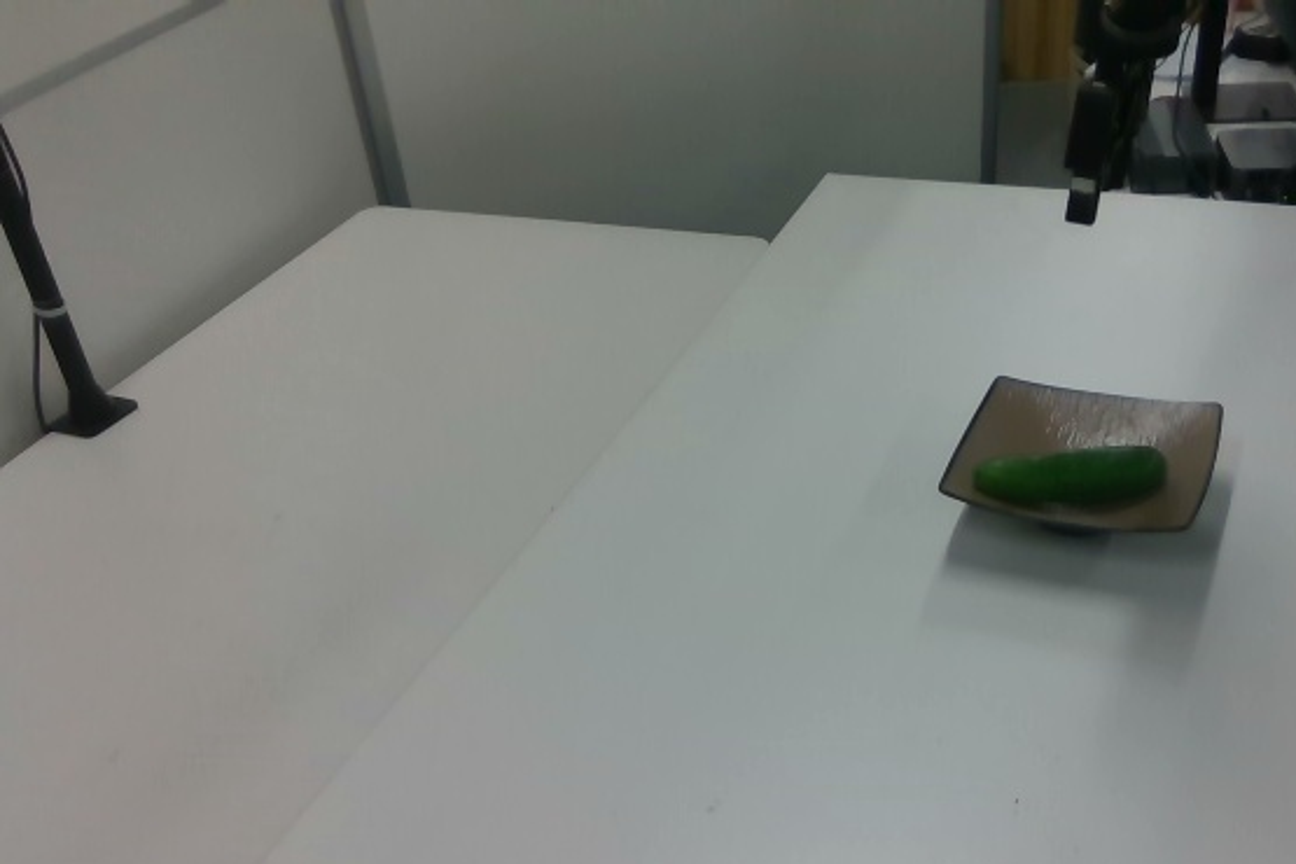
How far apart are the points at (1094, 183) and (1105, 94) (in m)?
0.068
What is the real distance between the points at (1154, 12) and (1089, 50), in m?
0.050
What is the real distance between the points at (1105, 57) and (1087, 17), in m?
0.031
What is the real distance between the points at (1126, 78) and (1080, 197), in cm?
8.6
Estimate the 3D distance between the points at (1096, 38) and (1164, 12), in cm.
4.7
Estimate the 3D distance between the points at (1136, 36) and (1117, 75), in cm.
2.9
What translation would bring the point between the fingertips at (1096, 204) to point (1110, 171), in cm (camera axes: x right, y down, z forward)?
1.7, -3.2, 2.7
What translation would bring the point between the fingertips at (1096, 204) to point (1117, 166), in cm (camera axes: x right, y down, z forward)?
2.2, -3.5, 2.2
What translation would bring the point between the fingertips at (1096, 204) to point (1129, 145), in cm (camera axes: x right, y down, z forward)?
2.8, -4.8, 1.0
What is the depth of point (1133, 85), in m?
1.039
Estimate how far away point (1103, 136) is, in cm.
99.1
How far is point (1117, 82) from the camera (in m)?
1.002
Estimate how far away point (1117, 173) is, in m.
1.115
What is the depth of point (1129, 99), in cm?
102.0
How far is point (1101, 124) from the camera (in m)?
0.989
